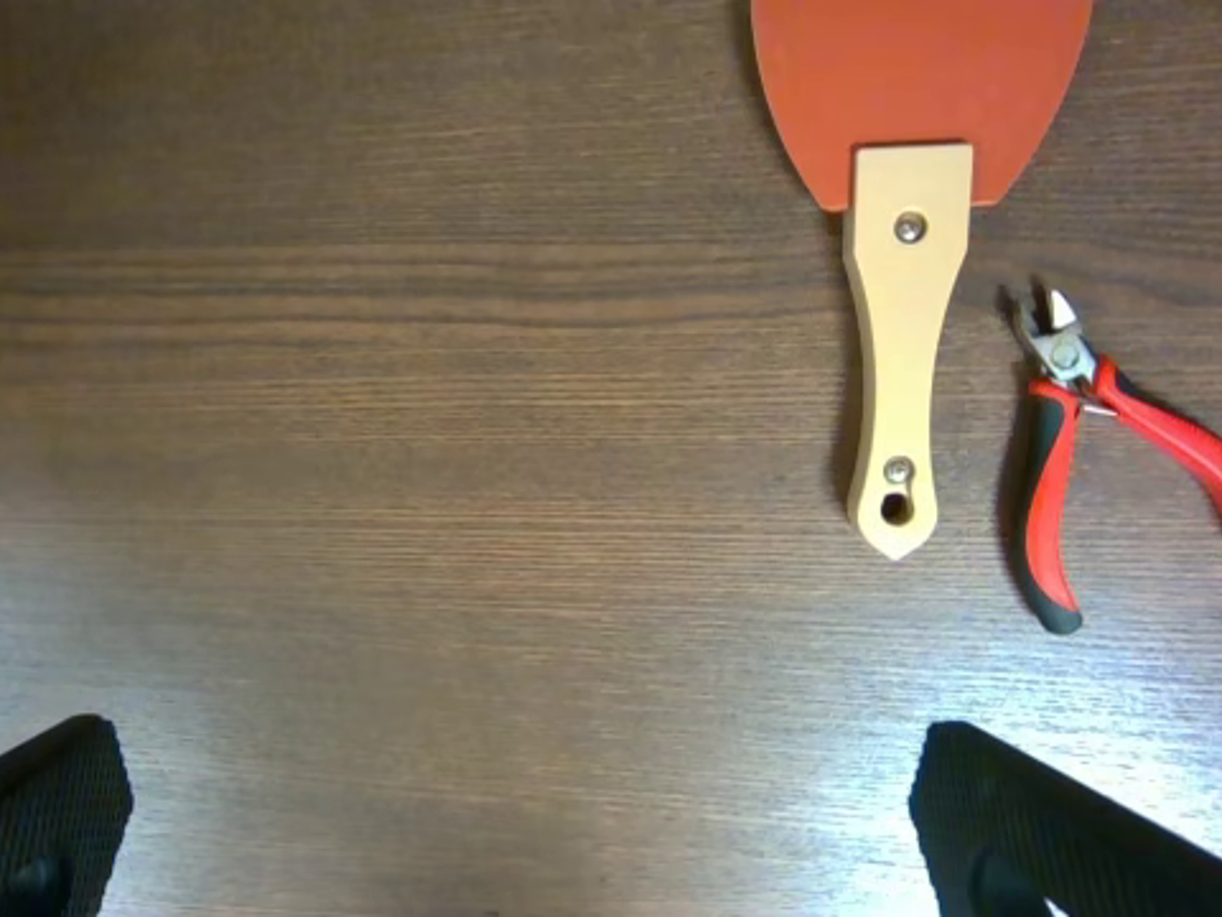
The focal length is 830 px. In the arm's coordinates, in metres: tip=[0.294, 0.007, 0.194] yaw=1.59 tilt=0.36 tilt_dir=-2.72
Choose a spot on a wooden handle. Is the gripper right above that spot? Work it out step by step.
Wooden handle: at (912, 179)
Where the gripper would land: (597, 498)
Offset right in the picture ≈ 0.096 m
Offset up in the picture ≈ 0.105 m
Picture right, in the arm's axes = (cos(yaw), sin(yaw)) = (cos(1.59), sin(1.59)) = (-0.019, 1.000)
Picture up, in the arm's axes = (-sin(yaw), cos(yaw)) = (-1.000, -0.019)
Move = offset right * picture right + offset up * picture up = 0.096 * (-0.019, 1.000) + 0.105 * (-1.000, -0.019) = (-0.107, 0.094) m
New position = tip + move = (0.294, 0.007) + (-0.107, 0.094) = (0.187, 0.101) m
Length of the move = sqrt((-0.107)^2 + 0.094^2) = 0.142 m
Lined up (within 0.02 m)? 0.142 >= 0.02, so no
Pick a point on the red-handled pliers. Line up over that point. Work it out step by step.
Red-handled pliers: at (1083, 380)
Where the gripper would land: (597, 498)
Offset right in the picture ≈ 0.154 m
Offset up in the picture ≈ 0.044 m
Picture right, in the arm's axes = (cos(yaw), sin(yaw)) = (cos(1.59), sin(1.59)) = (-0.019, 1.000)
Picture up, in the arm's axes = (-sin(yaw), cos(yaw)) = (-1.000, -0.019)
Move = offset right * picture right + offset up * picture up = 0.154 * (-0.019, 1.000) + 0.044 * (-1.000, -0.019) = (-0.047, 0.153) m
New position = tip + move = (0.294, 0.007) + (-0.047, 0.153) = (0.247, 0.160) m
Length of the move = sqrt((-0.047)^2 + 0.153^2) = 0.160 m
Lined up before the move (within 0.02 m)? 0.160 >= 0.02, so no
